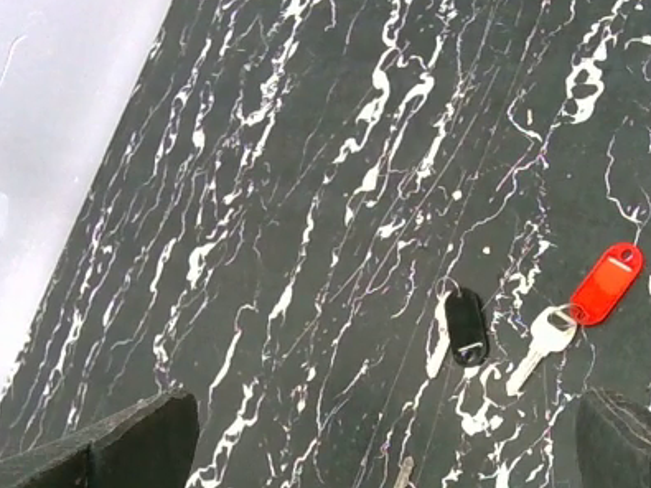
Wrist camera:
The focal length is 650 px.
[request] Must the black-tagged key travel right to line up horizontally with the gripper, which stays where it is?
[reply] Nope
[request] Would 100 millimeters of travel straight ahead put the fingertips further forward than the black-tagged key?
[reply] Nope
